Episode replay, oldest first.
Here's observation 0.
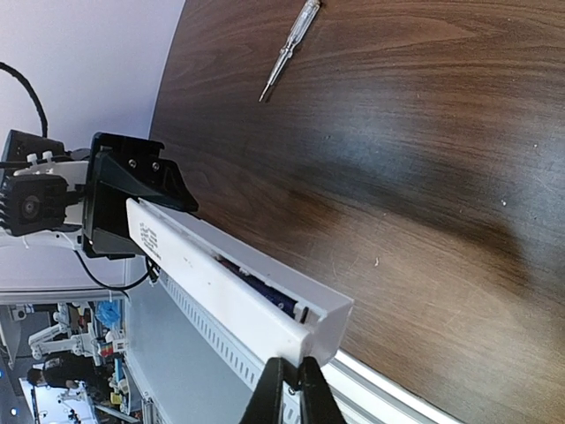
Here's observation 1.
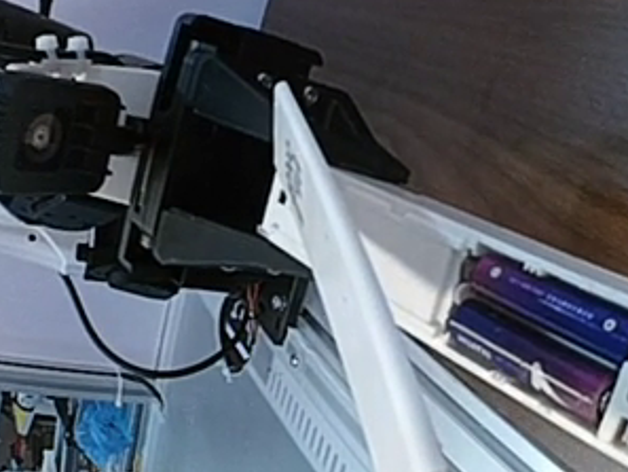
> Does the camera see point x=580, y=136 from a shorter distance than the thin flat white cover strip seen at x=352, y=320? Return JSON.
{"value": false}
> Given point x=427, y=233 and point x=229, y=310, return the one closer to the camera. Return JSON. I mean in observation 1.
{"value": "point x=427, y=233"}
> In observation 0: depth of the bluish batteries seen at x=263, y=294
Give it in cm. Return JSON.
{"value_cm": 10.1}
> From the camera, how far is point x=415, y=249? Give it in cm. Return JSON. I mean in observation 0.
{"value_cm": 19.8}
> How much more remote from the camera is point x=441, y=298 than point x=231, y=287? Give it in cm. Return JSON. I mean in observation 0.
{"value_cm": 7.7}
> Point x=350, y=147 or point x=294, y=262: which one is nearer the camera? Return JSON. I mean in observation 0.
{"value": "point x=350, y=147"}
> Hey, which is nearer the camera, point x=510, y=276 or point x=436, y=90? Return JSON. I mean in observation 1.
{"value": "point x=510, y=276"}
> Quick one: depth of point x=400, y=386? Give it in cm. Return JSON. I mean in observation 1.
{"value_cm": 10.0}
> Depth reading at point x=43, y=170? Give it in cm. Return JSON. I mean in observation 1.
{"value_cm": 21.1}
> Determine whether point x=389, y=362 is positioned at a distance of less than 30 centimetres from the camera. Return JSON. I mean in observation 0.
{"value": true}
